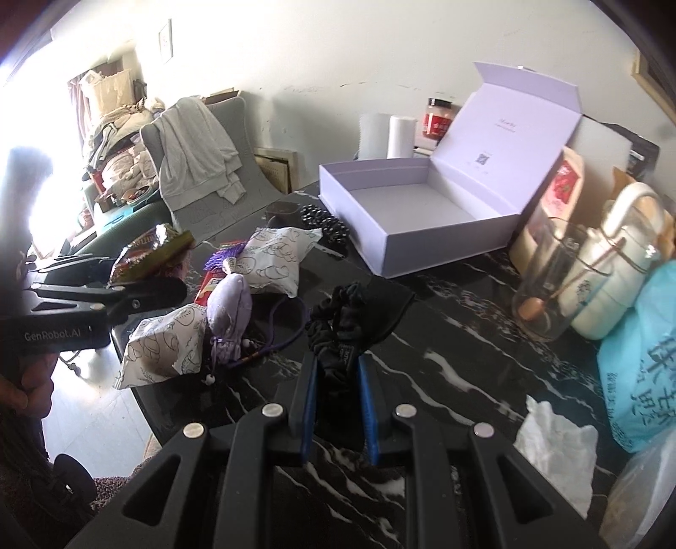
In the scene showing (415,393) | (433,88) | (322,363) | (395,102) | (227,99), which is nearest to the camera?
(322,363)

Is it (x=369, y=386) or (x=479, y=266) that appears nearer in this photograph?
(x=369, y=386)

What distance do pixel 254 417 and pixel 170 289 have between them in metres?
0.118

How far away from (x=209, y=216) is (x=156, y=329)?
31.48 inches

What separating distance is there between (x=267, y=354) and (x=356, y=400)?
13.5 centimetres

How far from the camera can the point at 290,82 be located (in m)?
0.719

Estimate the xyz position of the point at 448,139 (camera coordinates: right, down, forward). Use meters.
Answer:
(0.213, -0.291, 0.399)

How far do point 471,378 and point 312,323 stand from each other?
15.7 cm

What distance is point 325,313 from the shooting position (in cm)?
13.5

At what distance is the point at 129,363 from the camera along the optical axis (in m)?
0.160

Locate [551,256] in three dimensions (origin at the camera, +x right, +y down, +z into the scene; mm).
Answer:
(190, -32, 169)

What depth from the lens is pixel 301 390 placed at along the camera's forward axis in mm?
85

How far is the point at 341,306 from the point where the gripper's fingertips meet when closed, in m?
0.030

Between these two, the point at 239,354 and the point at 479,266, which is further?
the point at 479,266

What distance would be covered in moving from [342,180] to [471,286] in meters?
0.273

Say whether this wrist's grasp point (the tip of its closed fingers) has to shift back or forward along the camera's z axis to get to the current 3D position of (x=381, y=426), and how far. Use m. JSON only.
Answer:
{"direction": "back", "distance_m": 0.060}

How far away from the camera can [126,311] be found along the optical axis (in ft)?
0.393

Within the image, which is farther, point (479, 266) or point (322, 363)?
point (479, 266)

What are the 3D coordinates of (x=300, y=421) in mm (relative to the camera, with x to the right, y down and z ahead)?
(-11, 39, 71)

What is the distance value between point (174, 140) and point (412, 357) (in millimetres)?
978

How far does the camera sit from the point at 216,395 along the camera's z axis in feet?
0.628

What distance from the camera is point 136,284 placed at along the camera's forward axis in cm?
12.5

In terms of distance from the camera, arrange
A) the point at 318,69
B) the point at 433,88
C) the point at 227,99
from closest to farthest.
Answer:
the point at 433,88 → the point at 318,69 → the point at 227,99

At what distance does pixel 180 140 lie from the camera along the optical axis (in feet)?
2.232

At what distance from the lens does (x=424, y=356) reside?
8.53 inches

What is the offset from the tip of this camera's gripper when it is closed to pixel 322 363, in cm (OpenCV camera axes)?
(-0.7, -0.5, -1.7)

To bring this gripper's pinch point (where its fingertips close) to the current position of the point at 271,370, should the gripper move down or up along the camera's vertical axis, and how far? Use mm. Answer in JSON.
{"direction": "down", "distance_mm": 30}
